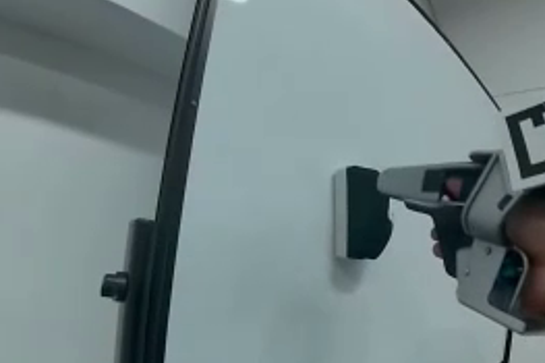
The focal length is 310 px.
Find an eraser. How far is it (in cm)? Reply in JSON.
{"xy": [365, 214], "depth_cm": 36.7}
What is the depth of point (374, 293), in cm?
42.6
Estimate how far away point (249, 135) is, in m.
0.319
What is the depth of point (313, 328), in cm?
35.5
